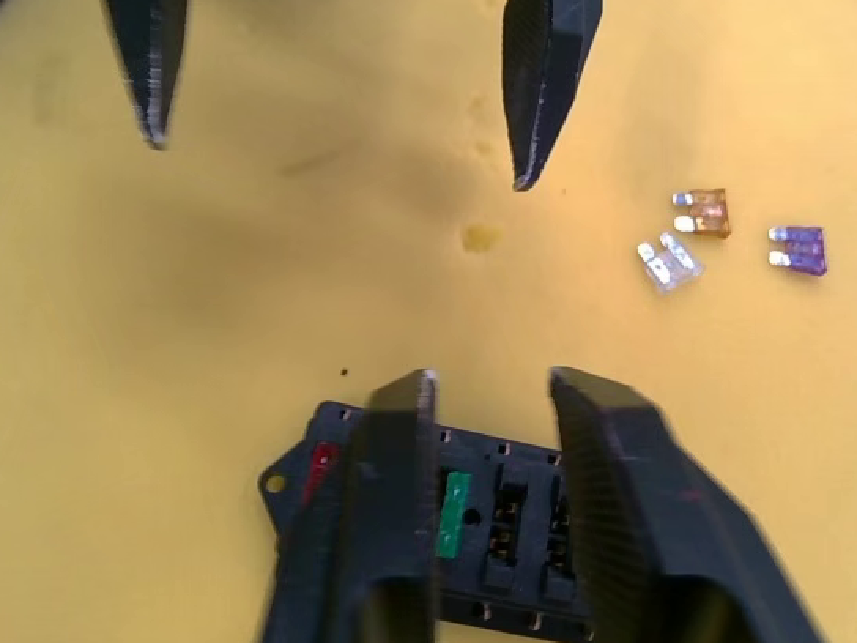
Once the image is turned upside down by a half-turn rotation, is the purple fuse located at (802, 252) on the left or right of the green fuse located at (459, 481)?
[a] right
[b] left

[b] left

Suppose the camera were aimed squarely at the green fuse located at (459, 481). Which way, right or left, should it pan to center the purple fuse located at (802, 252)?
[a] right
[b] left

[a] right

In OpenGL-style texture coordinates with v = 0 at the bottom of the image, which has the smaller v, the purple fuse located at (802, 252) or the green fuse located at (459, 481)?
[a] the green fuse
[b] the purple fuse

[a] the green fuse

If a depth map placed the purple fuse located at (802, 252) at the distance where the green fuse located at (459, 481) really is, would the mapped distance for the purple fuse located at (802, 252) be too low or too high?
[a] too high
[b] too low

[b] too low

